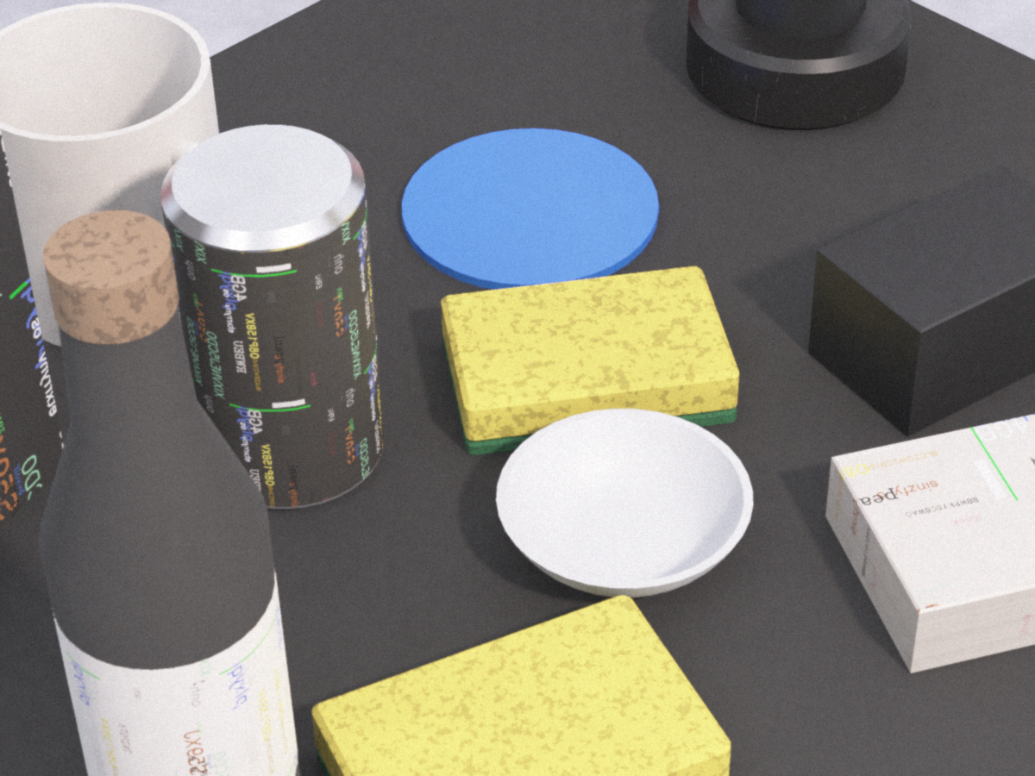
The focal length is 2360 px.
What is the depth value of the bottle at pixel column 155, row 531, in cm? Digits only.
59.1
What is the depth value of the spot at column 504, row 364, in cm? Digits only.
83.9
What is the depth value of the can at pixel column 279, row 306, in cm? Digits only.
75.5
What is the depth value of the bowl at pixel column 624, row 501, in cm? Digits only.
81.5
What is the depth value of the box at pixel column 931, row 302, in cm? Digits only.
82.0
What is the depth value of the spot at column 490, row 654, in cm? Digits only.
73.5
